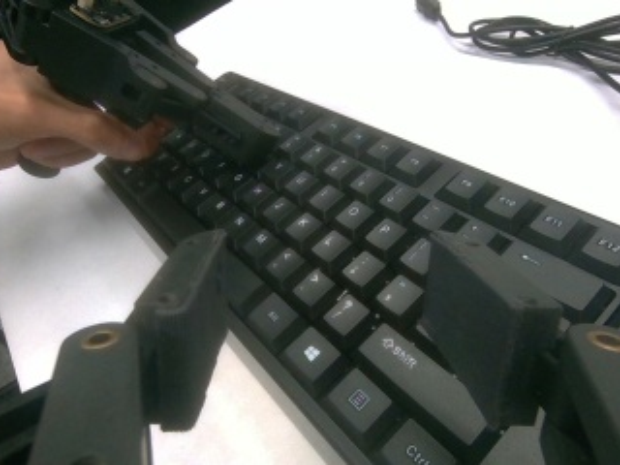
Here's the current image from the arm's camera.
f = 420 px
What's the range from the camera to the surface at [109, 105]?
A) 201 millimeters B) 389 millimeters
A
Give an estimate of the distance between the surface at [10, 225] and the surface at [295, 61].
A) 130 millimeters B) 254 millimeters
B
From this vantage point, how far off is the surface at [462, 258]?
A) 45 millimeters B) 87 millimeters
B
distance camera the surface at [10, 225]
A) 931 millimeters B) 165 millimeters C) 523 millimeters D) 294 millimeters
D
I'm trying to tell which is farther from the camera, the surface at [295, 61] or the surface at [419, 202].
A) the surface at [419, 202] B) the surface at [295, 61]
B
In this photo, does the surface at [465, 24] lie less than 100 millimeters from the point the shot was taken from?
A) No B) Yes
A
